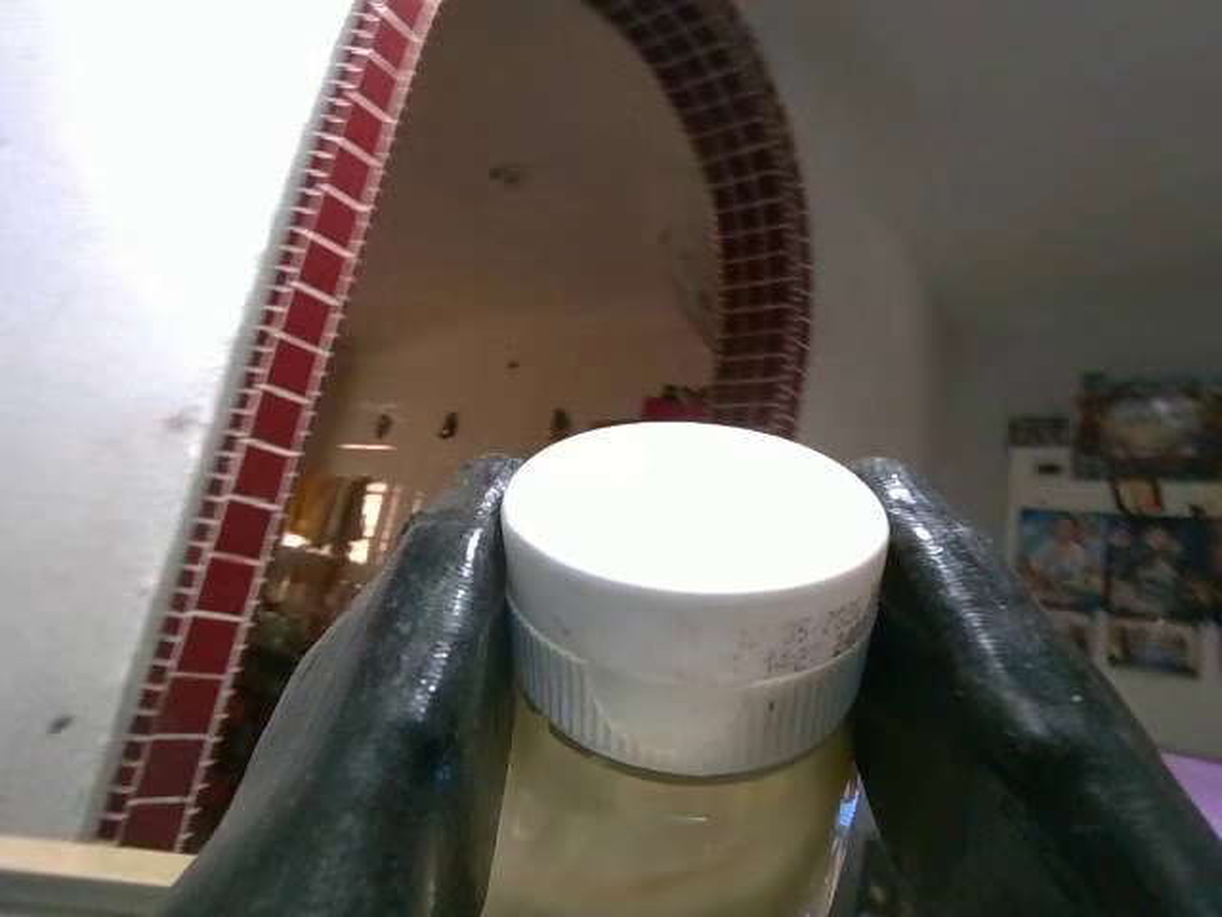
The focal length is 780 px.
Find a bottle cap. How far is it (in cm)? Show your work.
Pixel: (697, 562)
Edges: (510, 599), (875, 599)
Span in pixels = 875 - 510 = 365 px
Real span ≈ 3.2 cm
Depth = focal length * real span / span in pixels = 780 * 3.2 / 365 = 6.8 cm
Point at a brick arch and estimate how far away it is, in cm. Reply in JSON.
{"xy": [188, 667], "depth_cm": 68.5}
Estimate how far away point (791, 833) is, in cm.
7.5
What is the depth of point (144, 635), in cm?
67.9
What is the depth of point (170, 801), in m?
0.663
